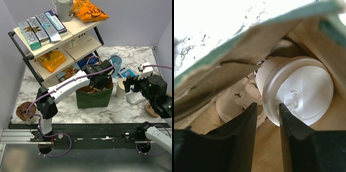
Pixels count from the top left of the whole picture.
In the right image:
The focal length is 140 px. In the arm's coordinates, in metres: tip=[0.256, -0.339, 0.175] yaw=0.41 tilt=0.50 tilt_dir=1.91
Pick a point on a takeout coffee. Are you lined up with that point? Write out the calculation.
Takeout coffee: pixel (294, 89)
Where the gripper would land: (268, 105)
Gap right in the image: about 0.029 m
Gap up in the image: about 0.015 m
Image right, in the arm's axes = (cos(yaw), sin(yaw)) = (cos(0.41), sin(0.41)) = (0.917, 0.399)
Image up, in the arm's axes = (-sin(yaw), cos(yaw)) = (-0.399, 0.917)
Move = gap right * image right + gap up * image up = 0.029 * (0.917, 0.399) + 0.015 * (-0.399, 0.917) = (0.021, 0.025) m
New position = tip + move = (0.256, -0.339) + (0.021, 0.025) = (0.277, -0.314) m
Distance to move = sqrt(0.021^2 + 0.025^2) = 0.033 m
Lined up (within 0.02 m)? 0.033 >= 0.02, so no
